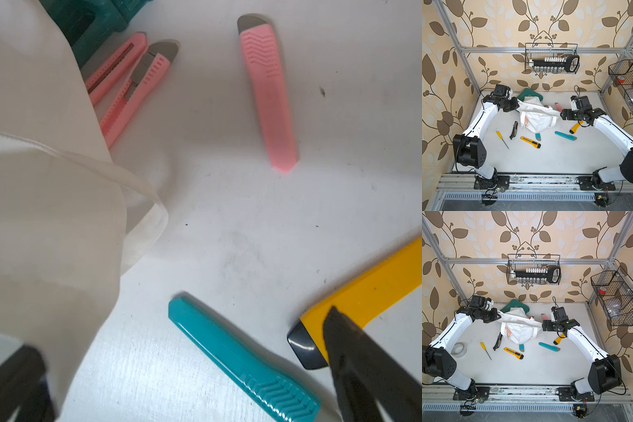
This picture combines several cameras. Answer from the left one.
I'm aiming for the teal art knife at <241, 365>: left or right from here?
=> right
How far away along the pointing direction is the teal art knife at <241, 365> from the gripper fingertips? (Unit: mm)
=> 79
